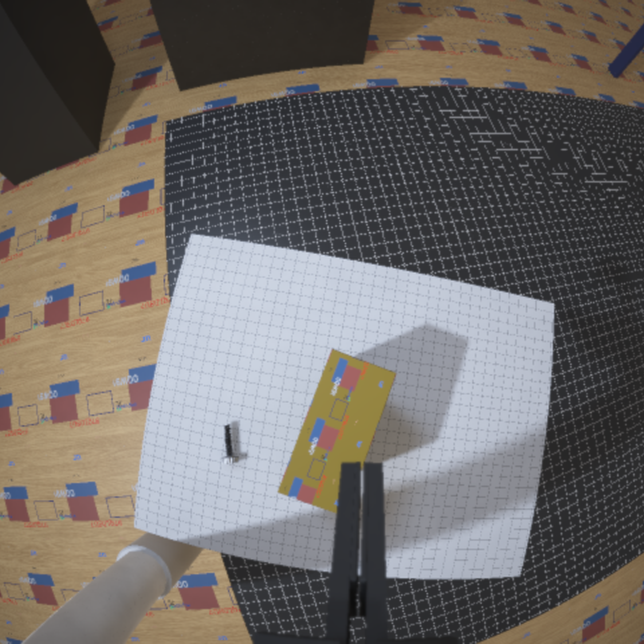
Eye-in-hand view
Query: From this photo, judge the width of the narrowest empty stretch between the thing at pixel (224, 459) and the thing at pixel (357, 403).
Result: 7 cm
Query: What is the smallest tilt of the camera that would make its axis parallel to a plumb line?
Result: 12°
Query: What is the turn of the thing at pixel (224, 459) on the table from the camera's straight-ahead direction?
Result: 9°
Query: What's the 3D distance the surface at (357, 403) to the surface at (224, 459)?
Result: 23 cm
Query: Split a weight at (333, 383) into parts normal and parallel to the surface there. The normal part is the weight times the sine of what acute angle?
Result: 90°
